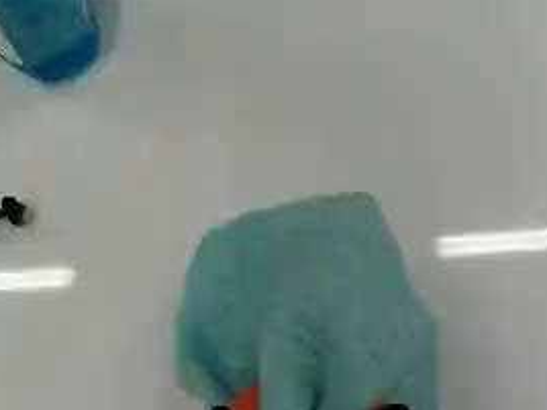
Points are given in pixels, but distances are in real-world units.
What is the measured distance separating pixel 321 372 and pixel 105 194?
0.782 feet

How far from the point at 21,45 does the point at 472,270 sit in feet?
1.01

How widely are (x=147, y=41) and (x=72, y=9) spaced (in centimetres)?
5.3

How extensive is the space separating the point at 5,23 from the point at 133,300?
0.18 m

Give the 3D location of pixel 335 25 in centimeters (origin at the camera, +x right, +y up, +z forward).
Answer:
(4.5, 12.3, 37.6)

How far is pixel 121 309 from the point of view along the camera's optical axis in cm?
28.4

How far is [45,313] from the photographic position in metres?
0.29

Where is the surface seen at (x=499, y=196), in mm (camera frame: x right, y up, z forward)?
(139, 5, 301)

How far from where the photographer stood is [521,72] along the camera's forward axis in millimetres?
345

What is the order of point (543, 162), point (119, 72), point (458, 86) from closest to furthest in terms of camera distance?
point (543, 162) → point (458, 86) → point (119, 72)

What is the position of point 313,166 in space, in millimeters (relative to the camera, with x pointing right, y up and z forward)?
(26, 23, 321)

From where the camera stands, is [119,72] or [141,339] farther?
[119,72]

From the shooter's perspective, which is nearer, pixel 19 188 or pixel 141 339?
pixel 141 339

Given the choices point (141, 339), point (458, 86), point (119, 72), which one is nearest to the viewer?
point (141, 339)

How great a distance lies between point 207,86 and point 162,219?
102 mm

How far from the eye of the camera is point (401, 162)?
1.044 feet

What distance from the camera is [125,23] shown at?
15.41 inches

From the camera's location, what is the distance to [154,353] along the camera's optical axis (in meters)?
0.27

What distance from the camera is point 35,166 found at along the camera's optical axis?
0.34m

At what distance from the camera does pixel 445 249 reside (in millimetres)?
286

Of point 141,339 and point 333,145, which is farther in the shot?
point 333,145

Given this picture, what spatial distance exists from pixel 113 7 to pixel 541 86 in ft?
1.01

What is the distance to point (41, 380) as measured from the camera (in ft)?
0.88
